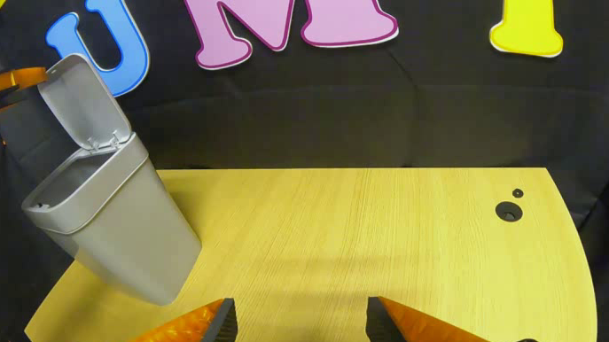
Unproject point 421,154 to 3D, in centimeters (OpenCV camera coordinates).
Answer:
(24.9, -4.2, 57.0)

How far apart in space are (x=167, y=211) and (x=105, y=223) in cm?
13.8

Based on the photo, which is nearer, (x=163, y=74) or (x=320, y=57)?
(x=320, y=57)

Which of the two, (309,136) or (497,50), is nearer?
(497,50)

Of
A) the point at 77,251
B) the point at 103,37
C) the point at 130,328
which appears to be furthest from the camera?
the point at 103,37

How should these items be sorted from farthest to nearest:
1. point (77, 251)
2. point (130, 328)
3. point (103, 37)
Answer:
point (103, 37)
point (130, 328)
point (77, 251)

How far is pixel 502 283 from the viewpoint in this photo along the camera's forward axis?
0.339 m

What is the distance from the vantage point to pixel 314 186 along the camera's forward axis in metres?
0.634

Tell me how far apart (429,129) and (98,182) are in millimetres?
585

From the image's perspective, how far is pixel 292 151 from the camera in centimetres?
64.0

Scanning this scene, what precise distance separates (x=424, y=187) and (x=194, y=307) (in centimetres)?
52.6

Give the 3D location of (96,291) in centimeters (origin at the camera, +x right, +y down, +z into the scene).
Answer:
(-51.7, 33.3, 50.5)

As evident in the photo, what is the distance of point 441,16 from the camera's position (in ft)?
1.175

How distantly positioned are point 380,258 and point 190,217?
0.451 m

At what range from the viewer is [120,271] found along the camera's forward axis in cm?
37.0

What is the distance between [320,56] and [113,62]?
47.4cm

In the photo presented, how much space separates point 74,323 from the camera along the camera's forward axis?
1.375 ft

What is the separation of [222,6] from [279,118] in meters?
0.281

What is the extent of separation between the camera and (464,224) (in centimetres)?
45.5

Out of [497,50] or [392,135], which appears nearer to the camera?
[497,50]

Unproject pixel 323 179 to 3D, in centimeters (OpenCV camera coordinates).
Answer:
(4.3, 2.2, 64.5)

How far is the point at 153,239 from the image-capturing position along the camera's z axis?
1.412 ft

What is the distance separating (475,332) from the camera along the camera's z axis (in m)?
0.290
